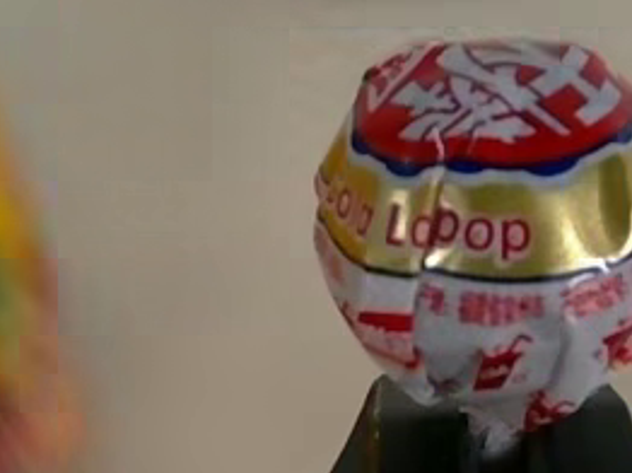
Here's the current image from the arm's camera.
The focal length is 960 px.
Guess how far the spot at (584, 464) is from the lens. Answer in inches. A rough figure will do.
Around 3 in
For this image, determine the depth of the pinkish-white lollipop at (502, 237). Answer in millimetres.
Around 66 mm
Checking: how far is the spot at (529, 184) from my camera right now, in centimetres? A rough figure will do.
Around 7 cm
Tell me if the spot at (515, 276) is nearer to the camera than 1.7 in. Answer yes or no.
No
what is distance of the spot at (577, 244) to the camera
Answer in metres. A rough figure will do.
Around 0.07 m
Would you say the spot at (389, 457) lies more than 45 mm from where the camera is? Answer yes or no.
Yes
